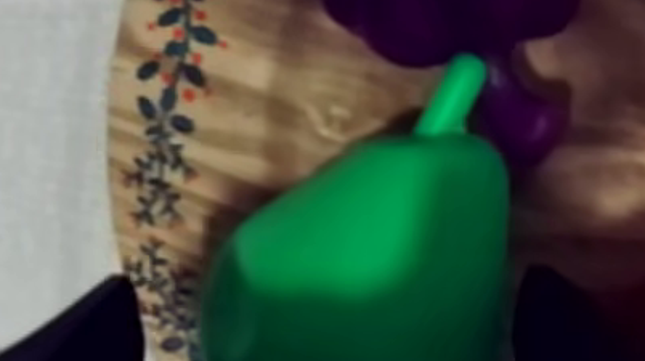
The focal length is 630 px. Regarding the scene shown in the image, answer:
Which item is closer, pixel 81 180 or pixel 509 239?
pixel 509 239

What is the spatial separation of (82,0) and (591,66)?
145 mm

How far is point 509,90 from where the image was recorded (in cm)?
12.9

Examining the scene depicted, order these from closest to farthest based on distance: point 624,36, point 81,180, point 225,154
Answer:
point 624,36
point 225,154
point 81,180

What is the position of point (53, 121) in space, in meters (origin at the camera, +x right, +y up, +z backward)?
(-0.085, 0.018, -0.184)

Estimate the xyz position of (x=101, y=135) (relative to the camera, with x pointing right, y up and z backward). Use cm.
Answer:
(-6.6, 1.3, -17.9)

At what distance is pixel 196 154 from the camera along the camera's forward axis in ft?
0.541

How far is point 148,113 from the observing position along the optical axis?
0.549 ft

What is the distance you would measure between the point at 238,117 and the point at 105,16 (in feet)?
0.180

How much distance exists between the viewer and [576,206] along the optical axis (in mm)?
142

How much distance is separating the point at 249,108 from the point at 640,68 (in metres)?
0.098

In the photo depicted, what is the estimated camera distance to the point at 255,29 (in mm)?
156

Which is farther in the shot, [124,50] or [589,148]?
[124,50]

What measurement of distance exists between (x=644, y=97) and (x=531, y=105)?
1.24 inches

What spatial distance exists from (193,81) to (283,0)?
3.2 centimetres

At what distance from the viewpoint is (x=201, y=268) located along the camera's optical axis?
0.551 ft

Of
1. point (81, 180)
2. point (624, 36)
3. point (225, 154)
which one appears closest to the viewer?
point (624, 36)

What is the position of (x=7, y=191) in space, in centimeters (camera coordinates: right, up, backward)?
(-10.9, -0.5, -19.5)

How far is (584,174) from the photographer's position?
0.461ft

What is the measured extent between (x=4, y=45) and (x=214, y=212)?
97mm

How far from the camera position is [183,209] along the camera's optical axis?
0.550 feet

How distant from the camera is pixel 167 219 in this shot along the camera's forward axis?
169mm

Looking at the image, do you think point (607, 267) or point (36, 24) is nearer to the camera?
point (607, 267)
